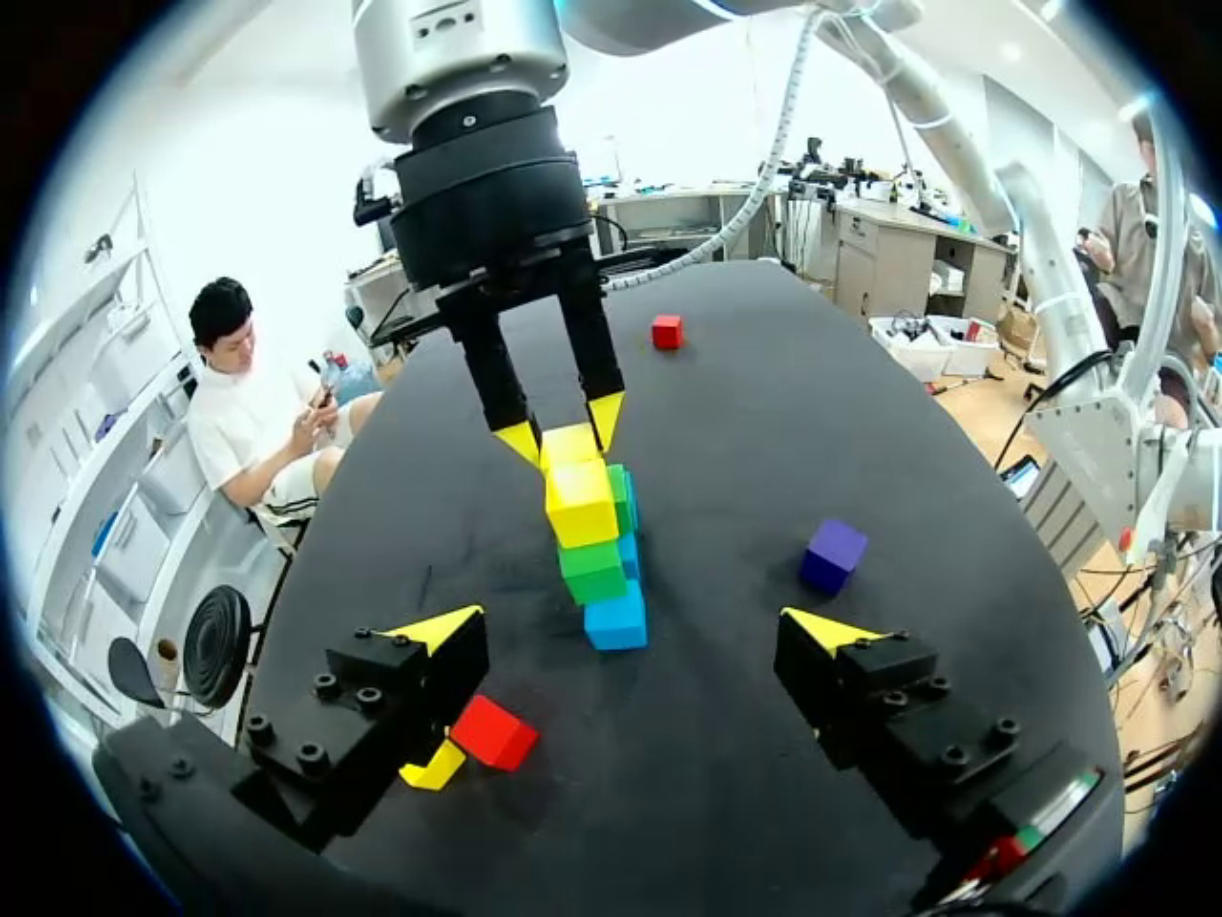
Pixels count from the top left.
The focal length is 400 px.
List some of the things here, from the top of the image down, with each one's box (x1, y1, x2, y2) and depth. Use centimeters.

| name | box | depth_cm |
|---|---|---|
| office desk | [596, 183, 783, 260] | 245.2 |
| office desk | [834, 201, 1008, 323] | 141.5 |
| office desk | [248, 262, 1119, 917] | 31.6 |
| red cube | [651, 315, 684, 350] | 45.1 |
| white plastic bin | [869, 317, 953, 382] | 146.7 |
| purple cube | [800, 520, 869, 594] | 21.3 |
| blue cube | [617, 533, 642, 583] | 22.4 |
| green cube | [559, 541, 628, 606] | 19.4 |
| blue cube | [584, 581, 647, 651] | 20.1 |
| red cube | [449, 695, 538, 772] | 16.0 |

